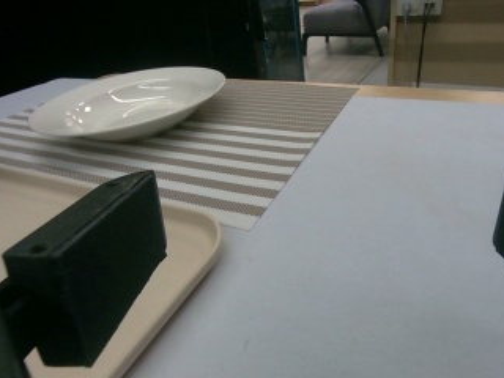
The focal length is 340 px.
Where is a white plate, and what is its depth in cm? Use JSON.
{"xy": [129, 106], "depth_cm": 44.5}
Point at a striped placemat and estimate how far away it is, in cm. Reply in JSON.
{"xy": [222, 161], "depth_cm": 31.6}
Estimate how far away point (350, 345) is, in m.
0.16
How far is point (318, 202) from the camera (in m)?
0.25
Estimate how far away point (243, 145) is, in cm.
33.9
